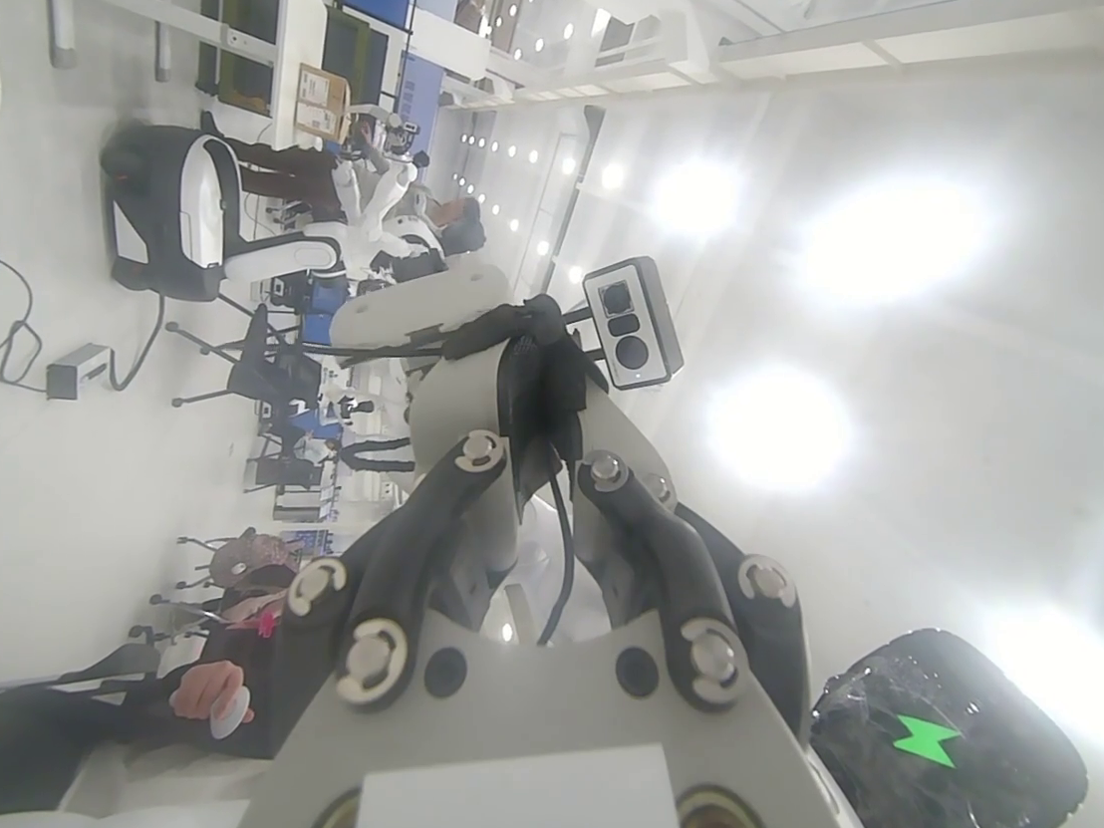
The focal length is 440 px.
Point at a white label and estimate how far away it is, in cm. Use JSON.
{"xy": [597, 817], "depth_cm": 5.0}
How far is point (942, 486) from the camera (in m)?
2.690
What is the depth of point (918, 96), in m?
3.212
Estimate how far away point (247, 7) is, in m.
2.192
